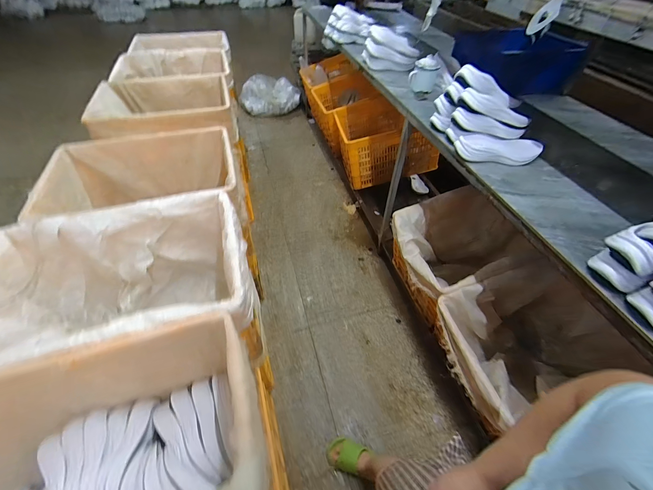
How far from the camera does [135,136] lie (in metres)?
1.178

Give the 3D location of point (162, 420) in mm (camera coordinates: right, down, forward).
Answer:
(-468, 500, 797)

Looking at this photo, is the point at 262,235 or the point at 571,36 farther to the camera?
the point at 262,235

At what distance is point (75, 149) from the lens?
112.2 centimetres

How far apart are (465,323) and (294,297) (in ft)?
2.900

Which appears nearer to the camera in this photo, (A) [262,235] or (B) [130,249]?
(B) [130,249]

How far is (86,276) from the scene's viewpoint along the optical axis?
3.173 ft

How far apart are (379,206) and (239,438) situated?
71.17 inches

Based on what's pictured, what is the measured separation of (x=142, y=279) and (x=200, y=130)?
0.674m

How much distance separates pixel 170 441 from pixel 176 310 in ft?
1.271

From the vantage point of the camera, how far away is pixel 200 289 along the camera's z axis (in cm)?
114.9

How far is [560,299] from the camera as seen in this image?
1026mm

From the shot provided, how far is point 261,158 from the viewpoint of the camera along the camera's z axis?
2.491 metres

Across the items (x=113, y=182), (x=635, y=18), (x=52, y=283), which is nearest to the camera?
(x=635, y=18)

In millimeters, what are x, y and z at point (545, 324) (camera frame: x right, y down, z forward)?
(916, 332, 1169)

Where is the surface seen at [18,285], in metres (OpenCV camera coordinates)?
(-0.903, 0.120, 0.817)

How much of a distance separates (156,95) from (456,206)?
5.920 ft

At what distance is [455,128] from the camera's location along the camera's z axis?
3.022ft

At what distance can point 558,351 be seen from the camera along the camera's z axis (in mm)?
1183

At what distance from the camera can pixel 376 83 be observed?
133.1cm

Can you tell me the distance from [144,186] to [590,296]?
165.0cm

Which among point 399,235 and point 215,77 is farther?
point 215,77

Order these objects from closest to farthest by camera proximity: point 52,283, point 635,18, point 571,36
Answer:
point 635,18 → point 52,283 → point 571,36
